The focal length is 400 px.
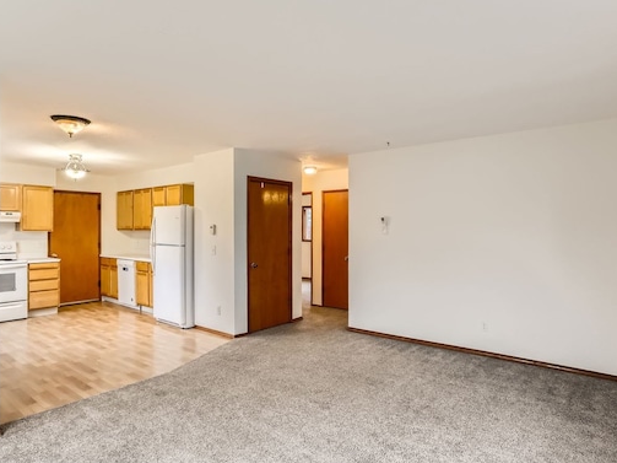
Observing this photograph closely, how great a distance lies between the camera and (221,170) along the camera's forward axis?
17.3 ft

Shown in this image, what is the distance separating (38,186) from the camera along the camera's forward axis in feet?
22.0

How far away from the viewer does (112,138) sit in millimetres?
4612

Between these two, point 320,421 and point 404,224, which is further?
point 404,224

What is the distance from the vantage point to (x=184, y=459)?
92.3 inches

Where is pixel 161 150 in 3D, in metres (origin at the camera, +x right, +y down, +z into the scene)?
(-1.94, -1.07, 5.31)

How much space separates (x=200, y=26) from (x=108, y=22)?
0.46m

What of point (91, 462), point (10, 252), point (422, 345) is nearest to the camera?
point (91, 462)

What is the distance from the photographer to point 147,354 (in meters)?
4.42

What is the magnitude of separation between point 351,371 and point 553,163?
9.47ft

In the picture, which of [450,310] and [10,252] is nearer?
[450,310]

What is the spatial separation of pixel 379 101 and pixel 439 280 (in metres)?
2.40

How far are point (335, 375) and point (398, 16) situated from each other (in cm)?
301

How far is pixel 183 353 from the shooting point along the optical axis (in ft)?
14.7

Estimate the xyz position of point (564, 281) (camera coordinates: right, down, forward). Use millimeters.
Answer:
(2544, 500, 3882)

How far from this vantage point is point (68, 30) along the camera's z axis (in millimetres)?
2146

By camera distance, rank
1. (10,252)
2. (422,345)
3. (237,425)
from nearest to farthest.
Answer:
1. (237,425)
2. (422,345)
3. (10,252)

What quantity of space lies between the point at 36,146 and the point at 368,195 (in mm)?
4305

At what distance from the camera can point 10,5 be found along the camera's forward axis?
1.93m

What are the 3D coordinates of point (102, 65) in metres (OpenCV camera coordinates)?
(-1.31, -1.06, 2.59)

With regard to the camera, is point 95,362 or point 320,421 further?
point 95,362

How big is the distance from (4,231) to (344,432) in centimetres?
661

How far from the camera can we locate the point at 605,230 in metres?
3.68
